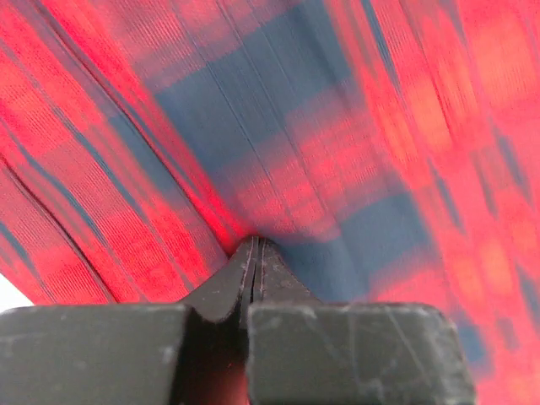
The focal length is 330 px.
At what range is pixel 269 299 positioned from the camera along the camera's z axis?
7.9cm

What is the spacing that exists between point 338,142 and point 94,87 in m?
0.093

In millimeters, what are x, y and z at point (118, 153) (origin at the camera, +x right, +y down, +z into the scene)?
(-58, -20, 124)

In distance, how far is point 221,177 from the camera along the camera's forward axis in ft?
0.435

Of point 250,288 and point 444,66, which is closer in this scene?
point 250,288

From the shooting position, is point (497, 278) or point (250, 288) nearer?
point (250, 288)

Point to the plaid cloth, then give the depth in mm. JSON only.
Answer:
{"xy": [295, 126], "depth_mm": 128}

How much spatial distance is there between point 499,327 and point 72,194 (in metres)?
0.211

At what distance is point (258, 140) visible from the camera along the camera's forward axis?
0.128 meters

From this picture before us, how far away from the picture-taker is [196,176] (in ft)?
0.431

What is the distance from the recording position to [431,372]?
0.098 ft

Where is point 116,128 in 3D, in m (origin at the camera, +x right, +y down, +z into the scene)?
(-0.058, -0.029, 0.121)

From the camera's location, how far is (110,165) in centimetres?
12.5

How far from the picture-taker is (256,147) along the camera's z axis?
12.9 centimetres

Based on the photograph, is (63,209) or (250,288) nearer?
(250,288)

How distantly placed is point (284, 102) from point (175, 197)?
0.057 metres

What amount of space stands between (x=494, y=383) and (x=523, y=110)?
145 millimetres

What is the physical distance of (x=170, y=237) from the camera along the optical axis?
0.450 feet
